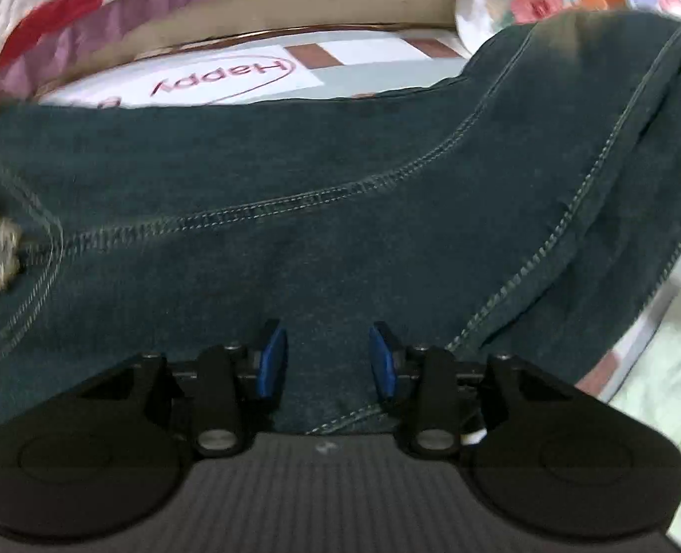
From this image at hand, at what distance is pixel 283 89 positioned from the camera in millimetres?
299

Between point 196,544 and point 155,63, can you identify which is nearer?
point 196,544

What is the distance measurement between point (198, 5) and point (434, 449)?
0.440 m

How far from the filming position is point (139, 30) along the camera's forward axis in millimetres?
289

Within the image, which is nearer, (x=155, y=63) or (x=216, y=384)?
(x=216, y=384)

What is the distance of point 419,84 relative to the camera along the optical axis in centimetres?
37.0

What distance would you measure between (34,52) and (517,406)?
0.465m

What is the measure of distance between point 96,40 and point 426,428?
437mm

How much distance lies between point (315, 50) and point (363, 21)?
13.6 cm

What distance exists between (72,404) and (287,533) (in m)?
0.052

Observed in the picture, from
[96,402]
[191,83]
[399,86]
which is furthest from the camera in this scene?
[399,86]

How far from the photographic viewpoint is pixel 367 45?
0.401 metres

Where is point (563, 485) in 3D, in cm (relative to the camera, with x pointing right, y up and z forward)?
(3.8, -3.6, 4.7)

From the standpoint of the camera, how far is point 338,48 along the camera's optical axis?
1.232ft

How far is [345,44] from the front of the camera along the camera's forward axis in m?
0.386

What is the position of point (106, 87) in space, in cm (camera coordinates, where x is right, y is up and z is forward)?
(-20.8, 16.5, 24.9)

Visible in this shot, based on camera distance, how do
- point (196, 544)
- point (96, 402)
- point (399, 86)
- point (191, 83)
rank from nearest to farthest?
point (196, 544)
point (96, 402)
point (191, 83)
point (399, 86)

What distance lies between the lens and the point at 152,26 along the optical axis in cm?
29.5

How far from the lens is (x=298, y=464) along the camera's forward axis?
58 millimetres

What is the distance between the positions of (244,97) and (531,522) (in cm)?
32.4

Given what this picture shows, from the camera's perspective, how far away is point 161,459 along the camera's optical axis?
5.4 cm

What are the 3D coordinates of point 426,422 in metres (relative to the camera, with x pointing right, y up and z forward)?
(0.016, -0.028, 0.066)

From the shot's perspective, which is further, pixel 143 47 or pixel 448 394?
pixel 143 47
